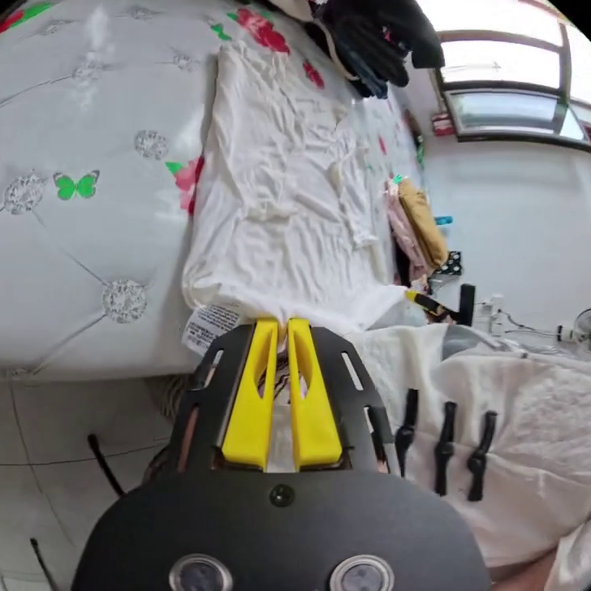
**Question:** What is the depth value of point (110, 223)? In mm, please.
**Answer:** 128 mm

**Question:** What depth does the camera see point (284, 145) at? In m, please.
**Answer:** 0.276 m

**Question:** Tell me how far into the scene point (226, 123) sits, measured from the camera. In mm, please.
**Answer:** 200 mm

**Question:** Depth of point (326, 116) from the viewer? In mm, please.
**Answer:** 381 mm

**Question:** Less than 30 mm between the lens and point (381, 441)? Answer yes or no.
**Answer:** no

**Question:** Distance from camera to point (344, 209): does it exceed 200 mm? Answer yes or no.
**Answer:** yes

